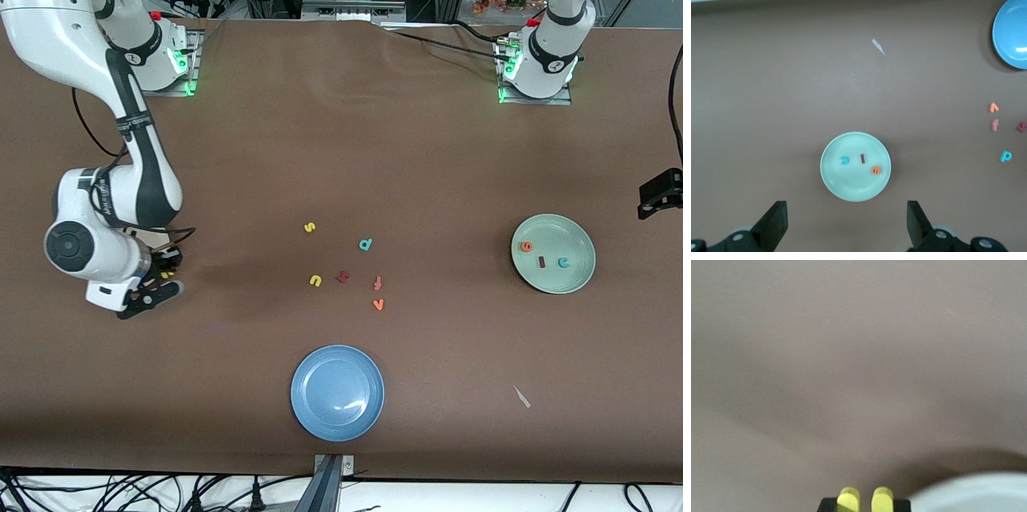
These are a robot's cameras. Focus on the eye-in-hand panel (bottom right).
Prompt: 10 in — is pixel (875, 326) closer than that to the camera? Return JSON.
Response: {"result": true}

Prompt: 20 in — is pixel (819, 383) closer than that to the camera? Return JSON.
Response: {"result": true}

Prompt: 5 in — is pixel (1008, 310) closer than that to the camera? Return JSON.
Response: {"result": false}

Prompt: 4 in — is pixel (944, 400) closer than that to the camera? Return JSON.
Response: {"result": false}

